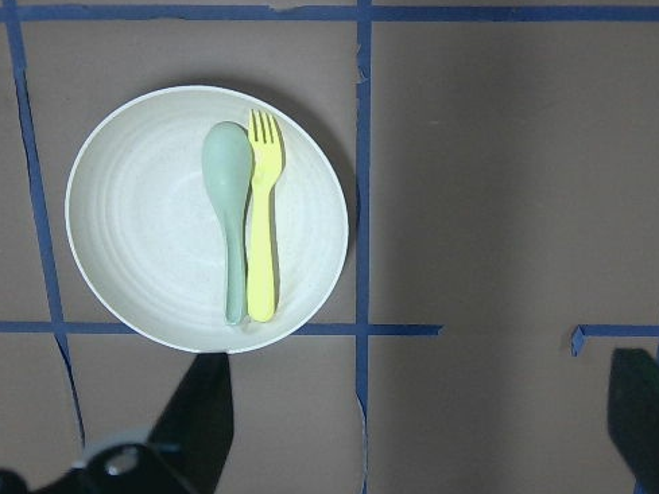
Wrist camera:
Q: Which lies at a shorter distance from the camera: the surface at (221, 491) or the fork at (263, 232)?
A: fork at (263, 232)
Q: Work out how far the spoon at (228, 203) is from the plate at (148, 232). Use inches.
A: 2.9
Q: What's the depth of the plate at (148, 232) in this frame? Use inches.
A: 19.1
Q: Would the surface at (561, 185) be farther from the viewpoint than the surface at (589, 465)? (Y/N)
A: N
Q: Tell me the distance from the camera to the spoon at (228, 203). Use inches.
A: 17.9
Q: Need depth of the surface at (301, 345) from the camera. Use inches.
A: 20.2
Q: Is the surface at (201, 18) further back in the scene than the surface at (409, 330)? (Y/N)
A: N
